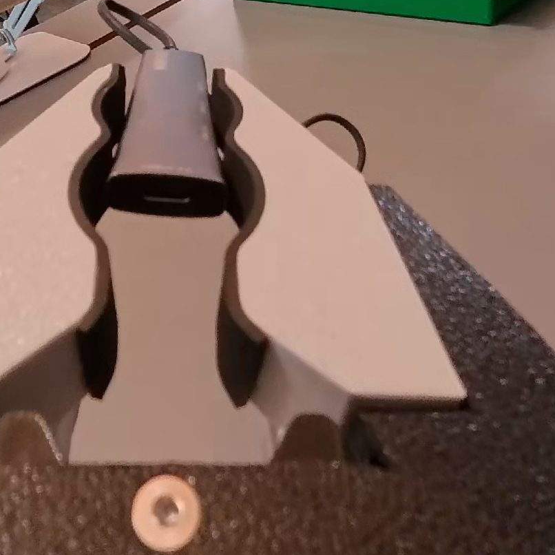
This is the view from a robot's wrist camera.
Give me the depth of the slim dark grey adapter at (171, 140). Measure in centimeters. 10.3 centimeters
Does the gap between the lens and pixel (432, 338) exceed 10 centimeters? no
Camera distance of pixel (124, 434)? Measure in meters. 0.210 meters
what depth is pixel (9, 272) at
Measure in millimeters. 75 millimeters
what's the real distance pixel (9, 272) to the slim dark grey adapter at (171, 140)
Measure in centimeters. 4.2 centimeters
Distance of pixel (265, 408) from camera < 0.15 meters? yes
